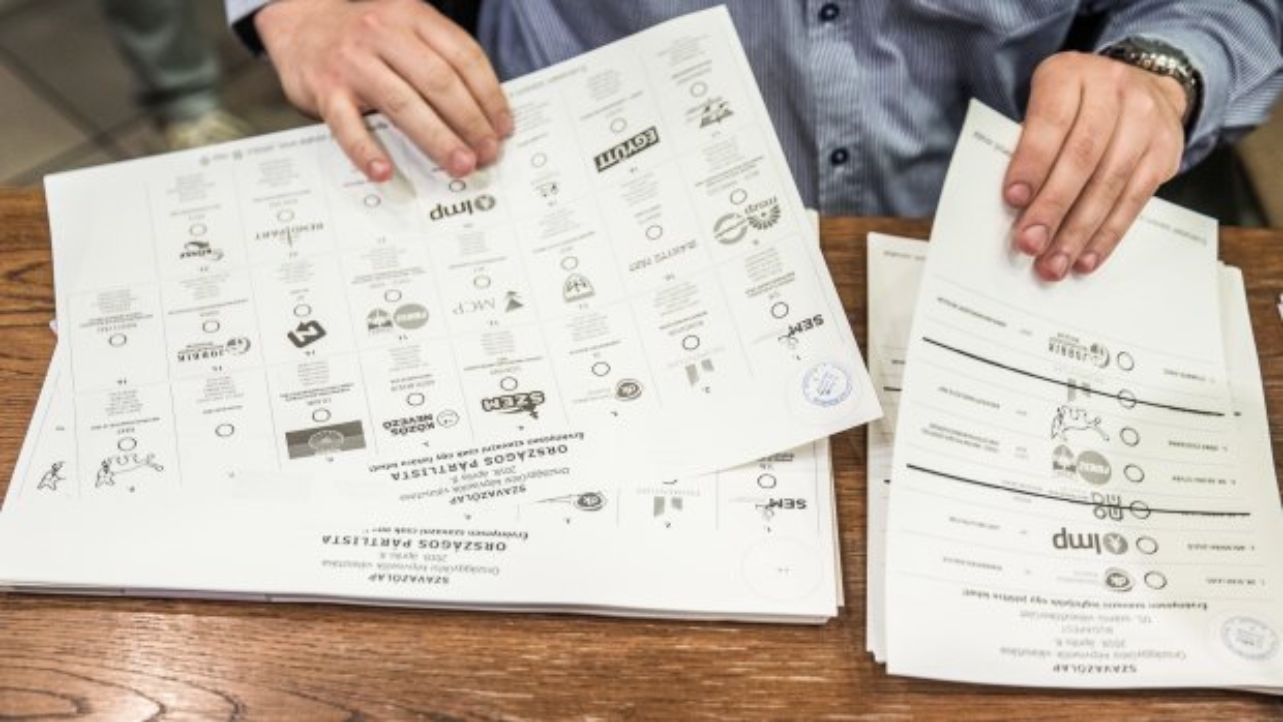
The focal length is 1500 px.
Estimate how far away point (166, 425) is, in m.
0.77
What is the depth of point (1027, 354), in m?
0.78
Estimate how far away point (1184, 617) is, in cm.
73.1
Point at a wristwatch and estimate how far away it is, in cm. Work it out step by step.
Location: (1161, 65)
Opposite edges: (1120, 40), (1201, 96)
Span in pixels = √((1201 - 1120)² + (96 - 40)²) = 98 px
Actual span ≈ 6.0 cm
Distance = focal length · actual span / span in pixels = 1500 · 6.0 / 98 = 91.8 cm
